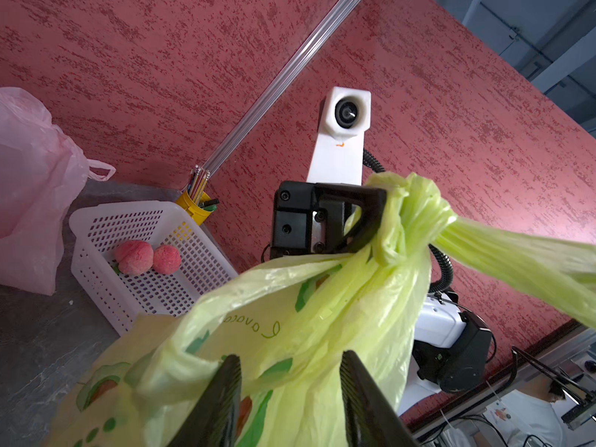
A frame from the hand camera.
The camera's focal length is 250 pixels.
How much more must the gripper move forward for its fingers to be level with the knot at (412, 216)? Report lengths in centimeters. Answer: ~4.1 cm
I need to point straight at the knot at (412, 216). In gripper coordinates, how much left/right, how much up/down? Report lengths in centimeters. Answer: right: 5.5 cm / up: 3.8 cm
